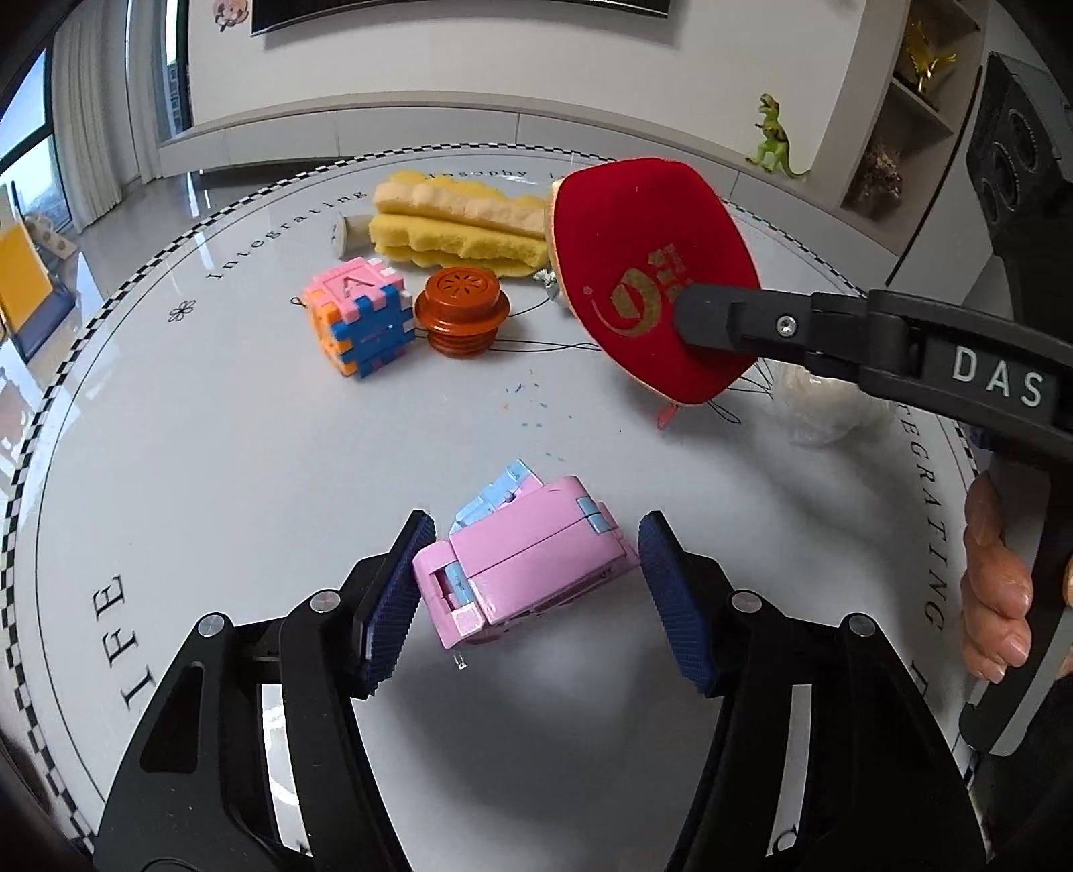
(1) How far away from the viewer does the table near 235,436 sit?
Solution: 14.5 centimetres, roughly.
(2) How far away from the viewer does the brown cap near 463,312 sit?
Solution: 17.2 centimetres, roughly.
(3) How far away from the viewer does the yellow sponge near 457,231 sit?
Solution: 20.2 centimetres, roughly.
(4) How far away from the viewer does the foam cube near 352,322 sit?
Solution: 15.5 centimetres, roughly.
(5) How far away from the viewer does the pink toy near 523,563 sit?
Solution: 8.4 centimetres, roughly.
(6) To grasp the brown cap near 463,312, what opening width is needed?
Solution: I'd estimate 3.8 centimetres.
